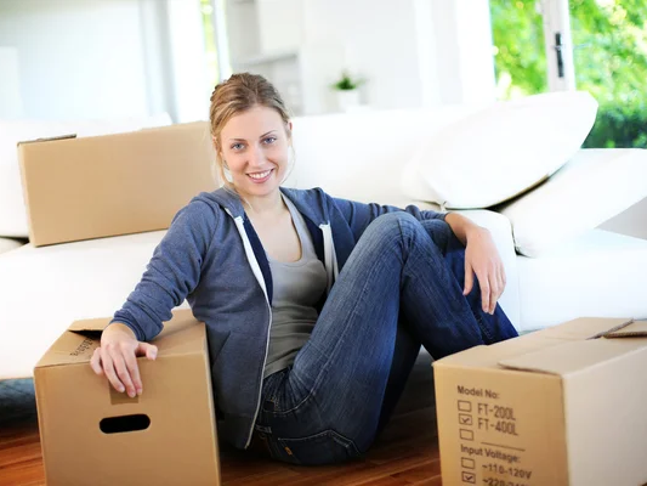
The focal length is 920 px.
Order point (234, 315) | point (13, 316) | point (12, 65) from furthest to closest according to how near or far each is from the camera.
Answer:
point (12, 65) → point (13, 316) → point (234, 315)

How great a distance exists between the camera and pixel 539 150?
211cm

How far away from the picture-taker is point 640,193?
2103 mm

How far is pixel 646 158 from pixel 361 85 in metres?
3.59

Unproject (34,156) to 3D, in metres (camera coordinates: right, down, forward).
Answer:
(-0.70, -0.21, 2.23)

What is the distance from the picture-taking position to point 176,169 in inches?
90.2

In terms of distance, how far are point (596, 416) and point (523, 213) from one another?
33.1 inches

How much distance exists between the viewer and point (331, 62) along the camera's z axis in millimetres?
5739

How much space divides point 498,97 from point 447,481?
3603 millimetres

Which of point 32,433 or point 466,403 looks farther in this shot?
point 32,433

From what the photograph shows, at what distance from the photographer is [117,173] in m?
2.26

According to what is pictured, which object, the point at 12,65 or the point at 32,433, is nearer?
the point at 32,433

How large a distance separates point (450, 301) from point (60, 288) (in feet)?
3.04

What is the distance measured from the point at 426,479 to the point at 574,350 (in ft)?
1.25

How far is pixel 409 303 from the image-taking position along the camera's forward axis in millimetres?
1637

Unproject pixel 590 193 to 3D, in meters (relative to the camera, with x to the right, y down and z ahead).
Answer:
(0.59, -0.11, 2.05)

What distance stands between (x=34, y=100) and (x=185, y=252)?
5.87 meters

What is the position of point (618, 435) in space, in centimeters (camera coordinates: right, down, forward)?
(43, 28, 135)

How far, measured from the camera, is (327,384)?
1572 mm

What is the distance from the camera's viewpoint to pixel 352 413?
63.3 inches

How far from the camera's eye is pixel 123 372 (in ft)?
4.55

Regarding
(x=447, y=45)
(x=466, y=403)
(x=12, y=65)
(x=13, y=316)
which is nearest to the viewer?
(x=466, y=403)

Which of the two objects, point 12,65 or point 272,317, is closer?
point 272,317
